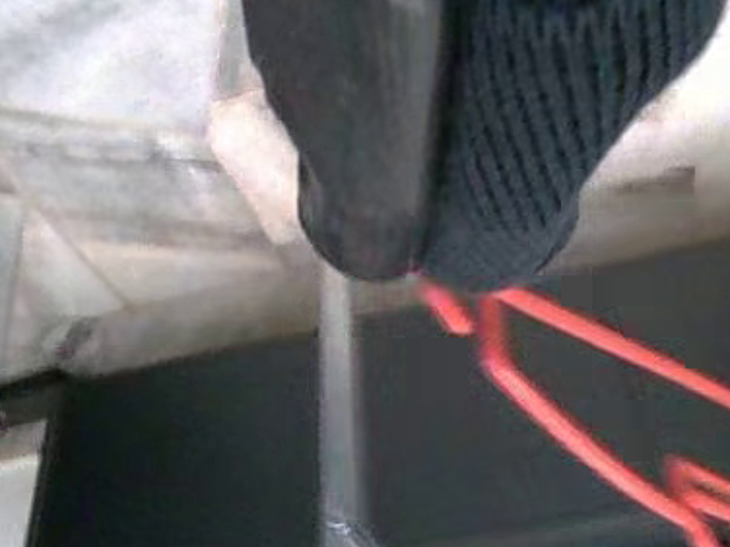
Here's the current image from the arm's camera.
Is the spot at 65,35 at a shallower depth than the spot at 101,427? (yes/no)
Yes.
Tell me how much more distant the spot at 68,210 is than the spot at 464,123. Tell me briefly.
Approximately 94.7cm.
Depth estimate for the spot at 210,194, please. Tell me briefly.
Maybe 99.7cm.
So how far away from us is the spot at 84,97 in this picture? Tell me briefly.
Around 89.1cm.
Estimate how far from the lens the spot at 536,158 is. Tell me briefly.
The camera is 6.0cm from the spot at 536,158.
